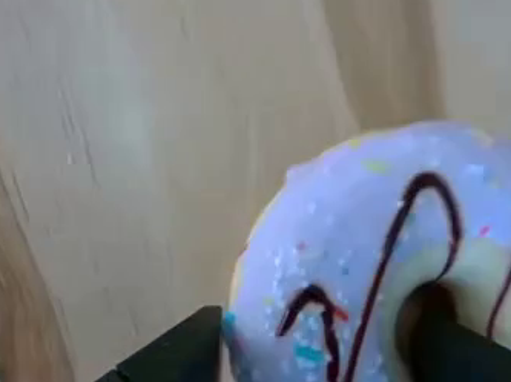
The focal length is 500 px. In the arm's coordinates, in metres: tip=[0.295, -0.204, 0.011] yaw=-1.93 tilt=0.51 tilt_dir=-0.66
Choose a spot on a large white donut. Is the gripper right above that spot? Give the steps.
Large white donut: at (444, 260)
Where the gripper would land: (324, 335)
Error right in the picture ~ 0.020 m
Error up in the picture ~ 0.015 m
Picture right, in the arm's axes = (cos(yaw), sin(yaw)) = (cos(-1.93), sin(-1.93)) = (-0.352, -0.936)
Picture up, in the arm's axes = (-sin(yaw), cos(yaw)) = (0.936, -0.352)
Move = error right * picture right + error up * picture up = 0.020 * (-0.352, -0.936) + 0.015 * (0.936, -0.352) = (0.007, -0.024) m
Goal = tip + move = (0.295, -0.204) + (0.007, -0.024) = (0.302, -0.228) m
Length of the move = sqrt(0.007**2 + (-0.024)**2) = 0.025 m
Lined up (within 0.02 m)? 0.025 >= 0.02, so no
